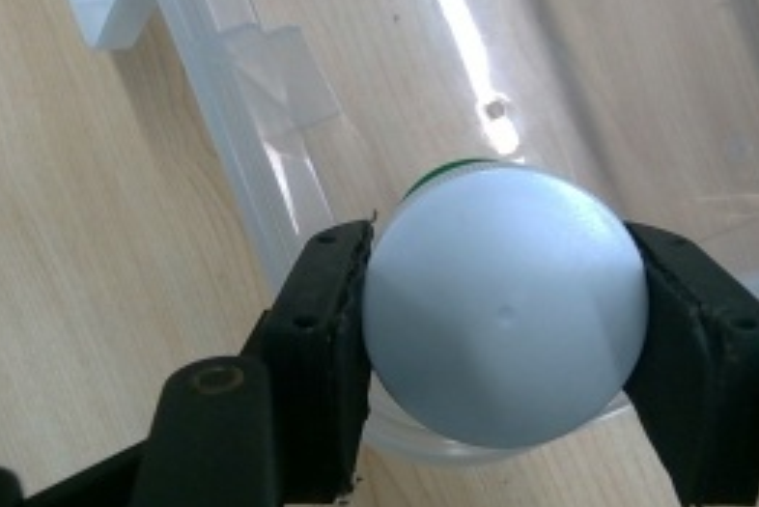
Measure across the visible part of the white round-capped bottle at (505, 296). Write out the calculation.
Actual size ≈ 3.9 cm
Edge pixels: (505, 163), (505, 447)
Size in pixels = 447 − 163 = 284 px
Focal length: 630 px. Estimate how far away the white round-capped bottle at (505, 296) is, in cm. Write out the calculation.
Depth = focal length × actual size / size in pixels = 630 × 3.9 / 284 = 8.7 cm
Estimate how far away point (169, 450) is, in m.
0.06
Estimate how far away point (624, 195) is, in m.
0.23
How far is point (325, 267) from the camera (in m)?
0.09
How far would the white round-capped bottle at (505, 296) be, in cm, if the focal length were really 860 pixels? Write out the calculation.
Depth = focal length × actual size / size in pixels = 860 × 3.9 / 284 = 11.8 cm
